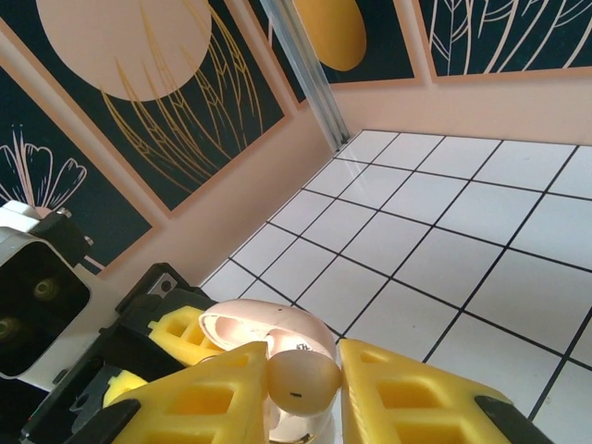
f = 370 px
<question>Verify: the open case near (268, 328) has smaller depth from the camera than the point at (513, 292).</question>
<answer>Yes</answer>
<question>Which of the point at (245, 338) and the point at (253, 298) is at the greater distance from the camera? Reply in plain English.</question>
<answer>the point at (253, 298)</answer>
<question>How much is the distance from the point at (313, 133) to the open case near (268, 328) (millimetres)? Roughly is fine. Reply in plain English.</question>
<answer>Straight line: 747 millimetres.</answer>
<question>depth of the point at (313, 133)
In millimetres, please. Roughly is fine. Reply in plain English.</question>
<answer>826 millimetres from the camera.</answer>
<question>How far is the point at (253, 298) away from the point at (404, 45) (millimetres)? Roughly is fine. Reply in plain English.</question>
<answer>approx 468 millimetres</answer>
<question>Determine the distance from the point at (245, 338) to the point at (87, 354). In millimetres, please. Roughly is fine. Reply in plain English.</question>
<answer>Close to 80 millimetres.</answer>
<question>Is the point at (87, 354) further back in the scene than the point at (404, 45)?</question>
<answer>No</answer>
